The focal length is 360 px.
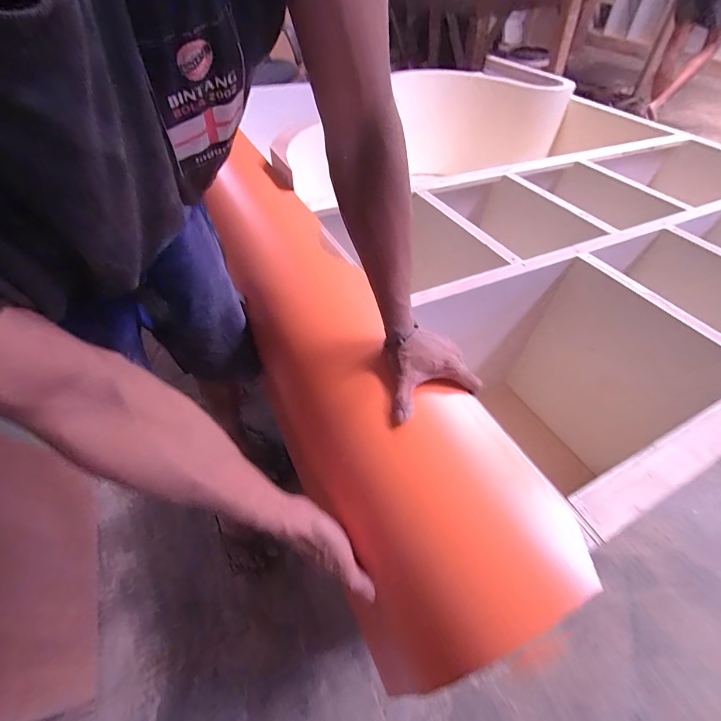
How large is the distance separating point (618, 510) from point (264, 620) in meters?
0.840

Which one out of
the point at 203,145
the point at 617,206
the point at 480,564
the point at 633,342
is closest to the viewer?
the point at 203,145

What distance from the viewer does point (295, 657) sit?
827mm

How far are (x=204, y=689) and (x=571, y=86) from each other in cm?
258.6

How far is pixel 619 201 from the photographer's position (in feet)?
3.606

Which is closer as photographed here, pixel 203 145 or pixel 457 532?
pixel 203 145

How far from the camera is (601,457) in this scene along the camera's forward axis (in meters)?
0.861

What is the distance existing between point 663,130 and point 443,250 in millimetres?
1337

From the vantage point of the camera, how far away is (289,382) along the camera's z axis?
0.652 m

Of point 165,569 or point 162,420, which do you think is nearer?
point 162,420

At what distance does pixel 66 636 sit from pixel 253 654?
408mm

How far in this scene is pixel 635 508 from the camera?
1.339ft

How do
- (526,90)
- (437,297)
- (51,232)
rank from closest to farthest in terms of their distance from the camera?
(51,232)
(437,297)
(526,90)

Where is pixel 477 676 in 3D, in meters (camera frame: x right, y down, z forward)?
(0.261, 0.706, 0.802)

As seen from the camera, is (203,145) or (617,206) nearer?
(203,145)

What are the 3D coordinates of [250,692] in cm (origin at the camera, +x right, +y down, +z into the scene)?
(-24.3, 73.6, 79.6)

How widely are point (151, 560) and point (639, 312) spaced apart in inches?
50.05

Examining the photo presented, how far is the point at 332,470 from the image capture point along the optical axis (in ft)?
1.781

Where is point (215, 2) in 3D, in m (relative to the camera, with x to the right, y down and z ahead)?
(-0.086, -0.213, 0.213)

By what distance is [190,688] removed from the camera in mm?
796

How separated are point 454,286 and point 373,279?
1.463 ft

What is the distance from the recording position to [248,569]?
930 millimetres

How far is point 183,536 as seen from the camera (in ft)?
3.157
